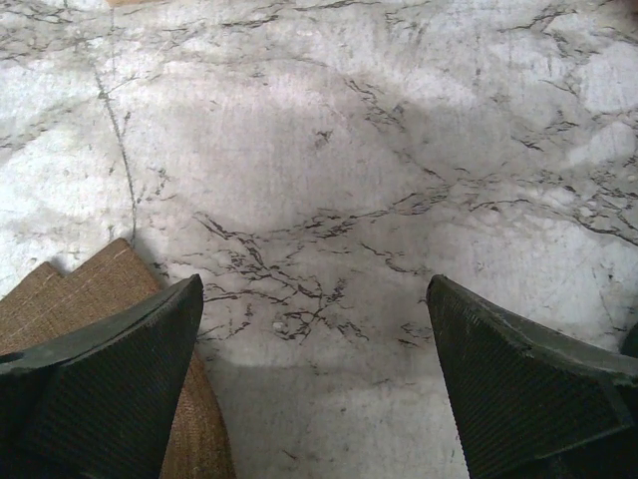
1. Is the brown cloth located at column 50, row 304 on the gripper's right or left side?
left
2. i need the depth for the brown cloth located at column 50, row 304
17.5 centimetres
